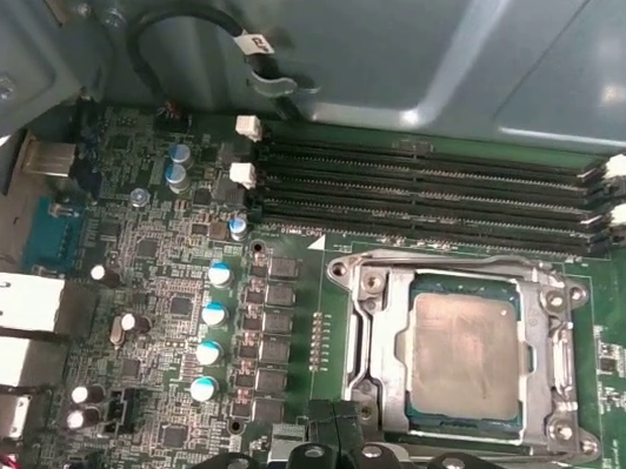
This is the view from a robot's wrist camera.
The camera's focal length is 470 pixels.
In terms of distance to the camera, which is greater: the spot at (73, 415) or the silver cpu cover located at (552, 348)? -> My answer is the silver cpu cover located at (552, 348).
